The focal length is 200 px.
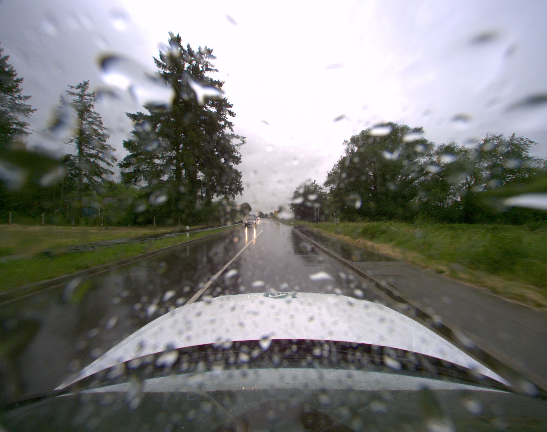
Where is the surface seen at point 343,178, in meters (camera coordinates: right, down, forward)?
(11.72, -6.25, 36.22)

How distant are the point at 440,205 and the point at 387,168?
53.4 feet

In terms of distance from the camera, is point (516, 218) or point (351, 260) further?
point (516, 218)

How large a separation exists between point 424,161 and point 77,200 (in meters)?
55.3

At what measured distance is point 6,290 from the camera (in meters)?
4.13

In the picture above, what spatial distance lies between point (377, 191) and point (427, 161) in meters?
8.85

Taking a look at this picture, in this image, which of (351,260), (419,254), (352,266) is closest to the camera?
(352,266)

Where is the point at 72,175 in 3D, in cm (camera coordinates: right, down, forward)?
(-2601, -488, 2601)

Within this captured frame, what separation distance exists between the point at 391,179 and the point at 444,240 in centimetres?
3470

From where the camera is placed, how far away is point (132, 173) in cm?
2468

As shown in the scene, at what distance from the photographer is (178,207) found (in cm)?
2621

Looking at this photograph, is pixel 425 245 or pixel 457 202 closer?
pixel 425 245

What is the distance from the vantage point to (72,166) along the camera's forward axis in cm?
2610

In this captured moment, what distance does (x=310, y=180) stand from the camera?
222ft

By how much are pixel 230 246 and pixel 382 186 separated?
25.3 metres

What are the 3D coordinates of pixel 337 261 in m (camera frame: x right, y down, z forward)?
(2.09, 1.57, 7.04)

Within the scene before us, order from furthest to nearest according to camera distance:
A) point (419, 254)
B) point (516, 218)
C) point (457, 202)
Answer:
point (457, 202) → point (516, 218) → point (419, 254)

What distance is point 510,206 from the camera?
31166 millimetres

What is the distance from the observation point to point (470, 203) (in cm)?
3377

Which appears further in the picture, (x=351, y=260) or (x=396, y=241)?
(x=396, y=241)

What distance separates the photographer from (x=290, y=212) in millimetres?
66704

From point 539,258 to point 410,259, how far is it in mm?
2712

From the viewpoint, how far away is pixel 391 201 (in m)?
35.3
